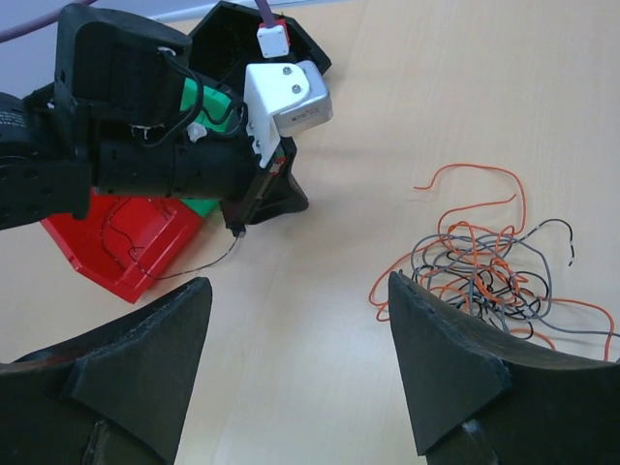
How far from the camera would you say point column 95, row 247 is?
Roughly 48.7 cm from the viewpoint.
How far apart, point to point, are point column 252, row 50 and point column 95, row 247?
Looks like 34.5 cm.
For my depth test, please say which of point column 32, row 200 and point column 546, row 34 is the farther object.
It's point column 546, row 34.
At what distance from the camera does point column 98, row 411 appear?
7.1 cm, roughly.
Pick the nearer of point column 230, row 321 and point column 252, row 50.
Pretty sure it's point column 230, row 321.
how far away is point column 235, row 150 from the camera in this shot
29.6 cm from the camera.
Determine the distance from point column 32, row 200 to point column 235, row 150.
Best guess: 13.6 cm.
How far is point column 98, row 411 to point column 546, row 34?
That's roughly 51.2 cm.
